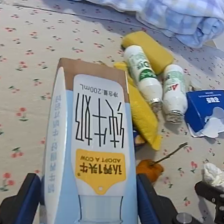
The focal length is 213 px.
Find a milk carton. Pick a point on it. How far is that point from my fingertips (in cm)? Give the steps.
Where the fingertips would meet: pixel (85, 180), depth ~ 13.1 cm
Milk carton: pixel (91, 150), depth ~ 10.8 cm
Ahead = object depth - fingertip depth = 10.8 - 13.1 = -2.3 cm
Right of the fingertips ~ 0.3 cm
Down from the fingertips ~ -2.2 cm
Distance = sqrt(ahead**2 + right**2 + down**2) = sqrt((-2.3)**2 + 0.3**2 + (-2.2)**2) = 3.2 cm
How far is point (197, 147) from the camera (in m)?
0.284
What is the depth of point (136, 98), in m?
0.250
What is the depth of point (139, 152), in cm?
24.7
